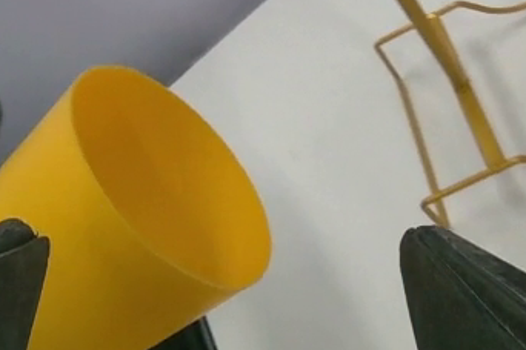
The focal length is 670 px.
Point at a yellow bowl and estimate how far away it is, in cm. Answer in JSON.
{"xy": [122, 178], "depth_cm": 23.1}
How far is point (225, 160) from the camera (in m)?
0.235
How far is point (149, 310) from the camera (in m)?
0.188
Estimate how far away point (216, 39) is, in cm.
81.9
